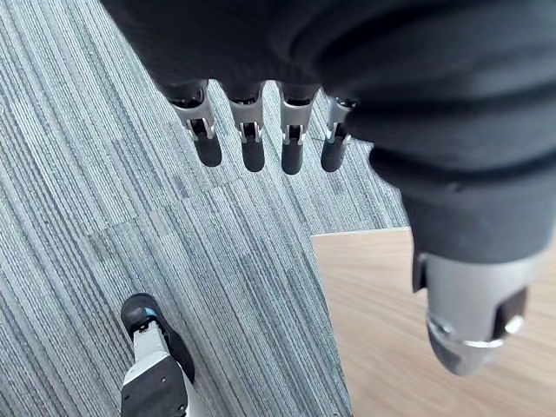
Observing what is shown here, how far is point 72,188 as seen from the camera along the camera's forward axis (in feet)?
1.45

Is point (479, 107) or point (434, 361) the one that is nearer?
point (479, 107)

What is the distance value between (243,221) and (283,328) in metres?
0.24

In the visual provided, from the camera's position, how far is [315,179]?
2.033ft

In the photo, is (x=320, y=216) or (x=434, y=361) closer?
(x=434, y=361)

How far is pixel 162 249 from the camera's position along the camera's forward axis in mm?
481

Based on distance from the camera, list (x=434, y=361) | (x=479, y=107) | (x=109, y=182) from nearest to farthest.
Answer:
(x=479, y=107) < (x=434, y=361) < (x=109, y=182)

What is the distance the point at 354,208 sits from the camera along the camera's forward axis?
65.3 centimetres

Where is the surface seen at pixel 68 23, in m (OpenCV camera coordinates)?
(-0.387, -0.340, 0.459)

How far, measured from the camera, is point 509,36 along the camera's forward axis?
0.03 metres

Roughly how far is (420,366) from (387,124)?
38.7cm

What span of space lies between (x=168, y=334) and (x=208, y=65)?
49.3 centimetres

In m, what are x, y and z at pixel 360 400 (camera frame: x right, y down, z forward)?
(0.138, 0.349, 0.496)

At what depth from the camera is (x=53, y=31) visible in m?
0.45

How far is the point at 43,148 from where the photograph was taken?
431 mm

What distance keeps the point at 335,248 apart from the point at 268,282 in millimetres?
174

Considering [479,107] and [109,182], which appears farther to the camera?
[109,182]

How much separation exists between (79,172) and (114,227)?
108mm

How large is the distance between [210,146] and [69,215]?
16.79 inches

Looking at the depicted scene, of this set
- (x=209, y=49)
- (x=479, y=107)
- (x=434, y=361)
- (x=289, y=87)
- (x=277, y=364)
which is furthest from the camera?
(x=277, y=364)

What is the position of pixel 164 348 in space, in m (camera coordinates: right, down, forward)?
(-0.162, 0.177, 0.348)

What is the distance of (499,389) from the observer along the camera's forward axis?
0.25m

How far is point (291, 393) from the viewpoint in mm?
543
